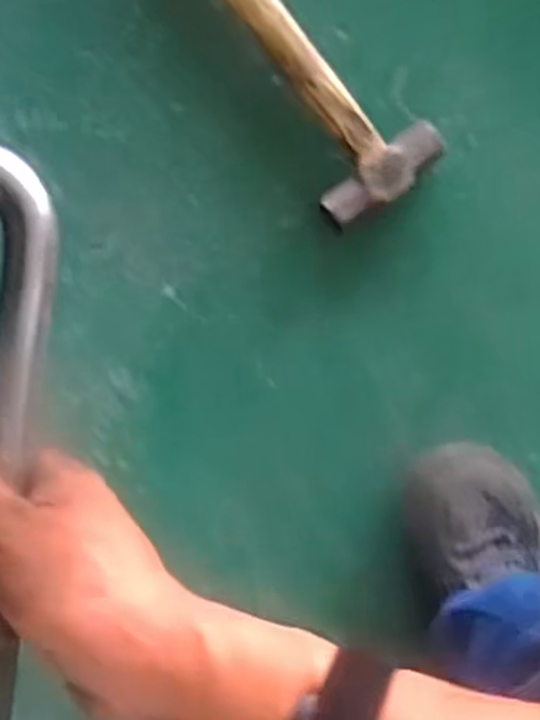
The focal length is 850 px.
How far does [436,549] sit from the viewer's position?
2.276ft

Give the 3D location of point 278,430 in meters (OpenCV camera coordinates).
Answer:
(0.007, 0.060, 0.724)

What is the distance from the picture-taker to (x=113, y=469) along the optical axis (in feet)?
2.328

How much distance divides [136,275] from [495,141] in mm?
311

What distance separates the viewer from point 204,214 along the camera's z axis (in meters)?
0.688

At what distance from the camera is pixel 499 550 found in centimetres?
70.0

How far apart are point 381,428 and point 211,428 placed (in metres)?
0.143

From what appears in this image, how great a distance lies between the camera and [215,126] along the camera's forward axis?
683mm

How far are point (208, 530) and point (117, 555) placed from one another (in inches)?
17.12

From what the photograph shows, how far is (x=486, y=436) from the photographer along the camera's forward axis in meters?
0.732

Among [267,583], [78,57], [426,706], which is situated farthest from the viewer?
[267,583]

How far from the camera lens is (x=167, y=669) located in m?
0.281

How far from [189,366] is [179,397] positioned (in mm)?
27

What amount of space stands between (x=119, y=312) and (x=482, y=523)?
340mm

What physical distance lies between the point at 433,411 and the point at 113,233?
1.000ft

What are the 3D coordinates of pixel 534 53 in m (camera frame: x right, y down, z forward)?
(0.210, -0.243, 0.692)

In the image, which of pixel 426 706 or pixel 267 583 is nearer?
pixel 426 706

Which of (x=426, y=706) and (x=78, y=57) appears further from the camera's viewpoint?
(x=78, y=57)

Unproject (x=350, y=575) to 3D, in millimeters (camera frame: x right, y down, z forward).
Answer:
(69, 187, 736)

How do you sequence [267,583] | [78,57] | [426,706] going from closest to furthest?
1. [426,706]
2. [78,57]
3. [267,583]

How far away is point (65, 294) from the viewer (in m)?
0.682

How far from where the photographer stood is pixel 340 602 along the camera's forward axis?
73.6cm
